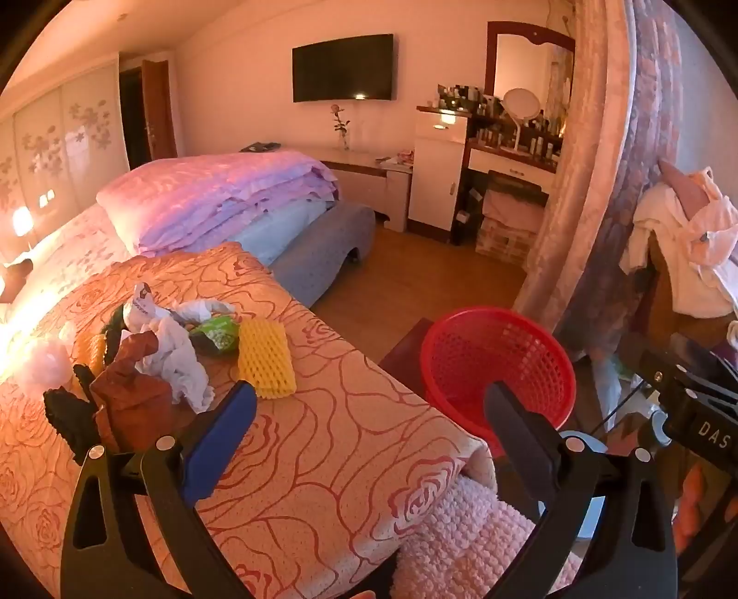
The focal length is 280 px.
how far is the spot at 249,168 from the spot at 310,74 in real life
Report lengths in metres. Answer in JSON. -> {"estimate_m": 1.53}
how far is the spot at 356,119 from the spot at 531,238 in real life
Report lengths in metres. Answer in JSON. -> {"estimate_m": 1.51}
how far is the spot at 453,433 from the spot at 181,96 in real life
Report lengths in metres. Answer in JSON. -> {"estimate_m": 4.72}
The spot at 356,119: more than 3 m from the lens or not? Answer in JSON. -> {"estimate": false}
Could you estimate how far the spot at 181,96 is from the camera, in metres? Answer in JSON. -> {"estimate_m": 2.51}
What's the depth to the spot at 531,238, in metres? Answer in JSON. -> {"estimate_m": 1.36}
Please report the distance between the lens and the spot at 249,168. Report lengths in metres. Answer in JSON. -> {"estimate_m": 0.88}
